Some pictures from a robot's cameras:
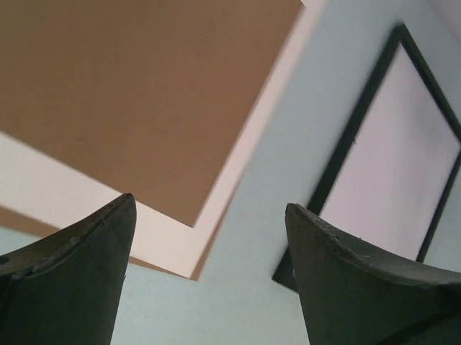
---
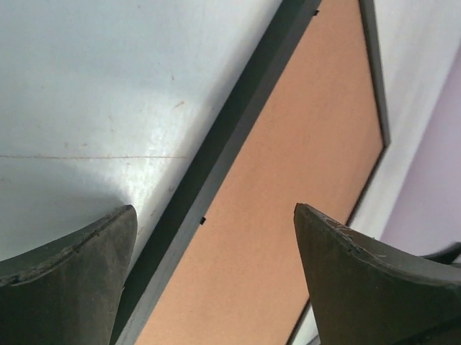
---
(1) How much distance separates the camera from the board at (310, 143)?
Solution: 27.1 centimeters
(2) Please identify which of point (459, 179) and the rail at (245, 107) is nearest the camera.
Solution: the rail at (245, 107)
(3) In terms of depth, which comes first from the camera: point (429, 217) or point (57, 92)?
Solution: point (57, 92)
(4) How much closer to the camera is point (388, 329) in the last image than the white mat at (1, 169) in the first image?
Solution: 16.0 centimeters
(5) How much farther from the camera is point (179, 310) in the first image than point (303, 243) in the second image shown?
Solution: 20.2 centimeters
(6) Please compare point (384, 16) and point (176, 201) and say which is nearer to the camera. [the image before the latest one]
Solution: point (176, 201)
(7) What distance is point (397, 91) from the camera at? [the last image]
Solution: 45.2 centimeters
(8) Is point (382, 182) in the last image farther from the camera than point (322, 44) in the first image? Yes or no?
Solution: yes
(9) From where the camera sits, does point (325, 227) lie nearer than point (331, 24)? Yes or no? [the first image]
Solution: yes
